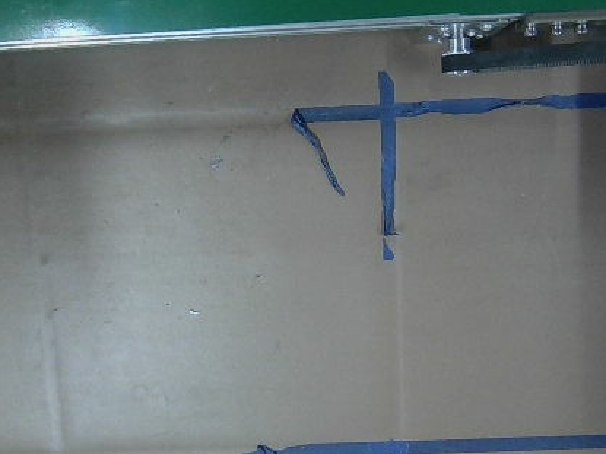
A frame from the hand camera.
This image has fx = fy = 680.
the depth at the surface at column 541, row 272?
466 mm
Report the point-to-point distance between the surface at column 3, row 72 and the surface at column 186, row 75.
125 mm
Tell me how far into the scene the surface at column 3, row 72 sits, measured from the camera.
476 mm
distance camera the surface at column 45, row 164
480 mm
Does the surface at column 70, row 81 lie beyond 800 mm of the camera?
no
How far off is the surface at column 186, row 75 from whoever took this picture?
468 mm
